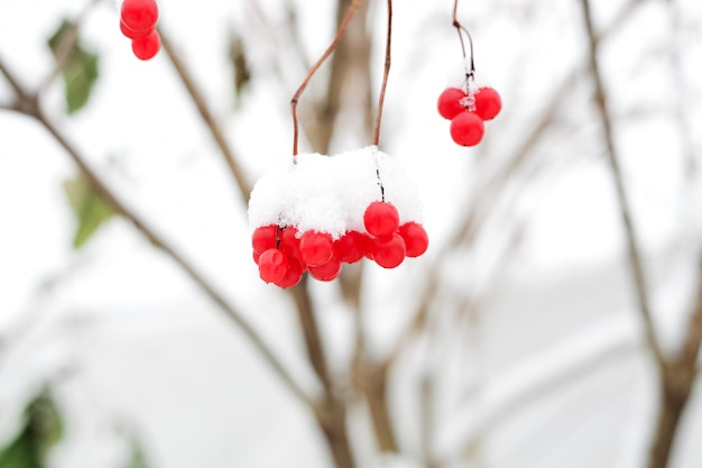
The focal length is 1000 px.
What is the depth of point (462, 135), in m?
0.297
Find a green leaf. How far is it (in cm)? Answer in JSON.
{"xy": [74, 65], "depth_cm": 43.5}
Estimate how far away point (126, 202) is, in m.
0.417
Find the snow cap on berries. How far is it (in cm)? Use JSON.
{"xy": [332, 191], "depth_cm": 27.6}
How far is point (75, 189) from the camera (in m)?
0.506
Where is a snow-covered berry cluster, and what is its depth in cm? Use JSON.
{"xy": [334, 216], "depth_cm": 27.6}
